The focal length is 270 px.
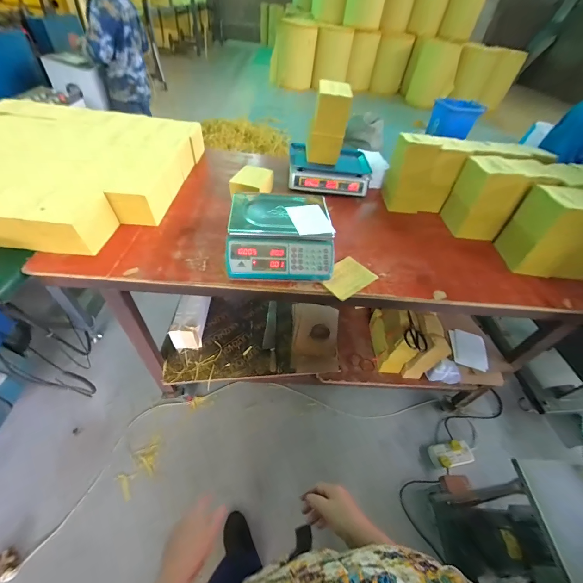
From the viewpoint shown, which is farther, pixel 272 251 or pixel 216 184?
pixel 216 184

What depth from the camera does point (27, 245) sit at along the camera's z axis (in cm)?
75.4

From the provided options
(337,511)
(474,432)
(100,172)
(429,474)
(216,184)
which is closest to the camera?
(337,511)

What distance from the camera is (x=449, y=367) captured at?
1.104 m

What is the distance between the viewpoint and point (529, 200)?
91.0 centimetres

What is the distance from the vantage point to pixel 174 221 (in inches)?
35.24

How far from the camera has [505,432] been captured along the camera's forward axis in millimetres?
1465

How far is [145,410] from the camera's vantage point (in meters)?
1.306

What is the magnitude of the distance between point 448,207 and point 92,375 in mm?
1692

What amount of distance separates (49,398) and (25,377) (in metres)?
0.182

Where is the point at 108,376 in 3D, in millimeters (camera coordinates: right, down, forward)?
(-855, 396, 1277)

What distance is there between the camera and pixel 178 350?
3.928 feet

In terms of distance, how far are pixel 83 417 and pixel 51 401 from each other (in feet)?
0.461

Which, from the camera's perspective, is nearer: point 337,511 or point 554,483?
point 337,511

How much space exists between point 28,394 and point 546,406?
235.0cm

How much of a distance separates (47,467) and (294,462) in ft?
3.386

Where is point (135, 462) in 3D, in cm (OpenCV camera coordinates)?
(-64.1, 70.4, 112.6)

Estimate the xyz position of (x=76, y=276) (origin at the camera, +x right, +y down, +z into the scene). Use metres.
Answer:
(-0.558, -0.038, 0.710)

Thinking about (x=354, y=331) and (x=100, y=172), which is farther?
(x=354, y=331)

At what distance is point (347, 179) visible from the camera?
1.103 meters

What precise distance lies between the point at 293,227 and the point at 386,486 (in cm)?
121.0

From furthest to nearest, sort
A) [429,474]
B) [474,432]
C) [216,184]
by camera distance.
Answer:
1. [474,432]
2. [429,474]
3. [216,184]

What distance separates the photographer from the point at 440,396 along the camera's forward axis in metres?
1.482
